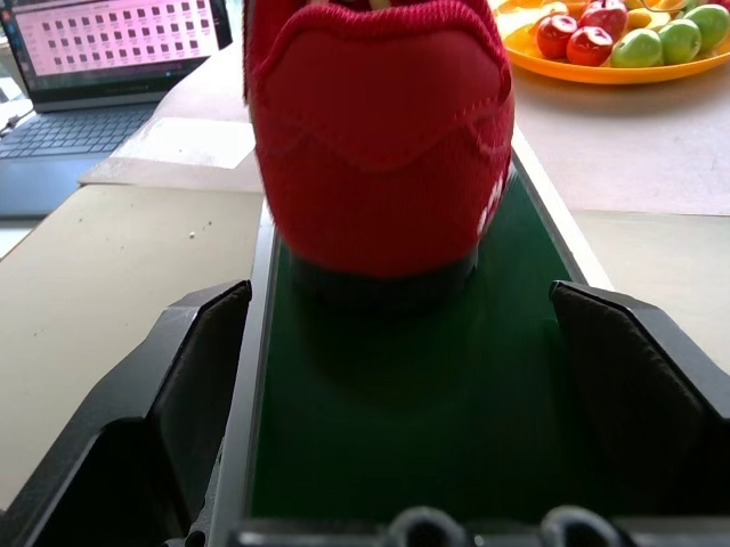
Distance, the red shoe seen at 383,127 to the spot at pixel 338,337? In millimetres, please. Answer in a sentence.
The 3D distance between the red shoe seen at 383,127 and the spot at pixel 338,337 comes to 49 mm.
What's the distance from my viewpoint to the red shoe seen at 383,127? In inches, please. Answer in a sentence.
The range from the camera to the red shoe seen at 383,127 is 3.1 in.
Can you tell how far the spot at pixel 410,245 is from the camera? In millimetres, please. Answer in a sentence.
Relative to the camera, the spot at pixel 410,245 sits at a depth of 97 mm.
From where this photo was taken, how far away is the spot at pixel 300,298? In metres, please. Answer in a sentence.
The z-distance from the camera to the spot at pixel 300,298 is 0.115 m.
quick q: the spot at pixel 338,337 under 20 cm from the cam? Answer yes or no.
Yes
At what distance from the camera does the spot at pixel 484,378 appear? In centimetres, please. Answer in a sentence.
From the lens, the spot at pixel 484,378 is about 9.7 cm away.
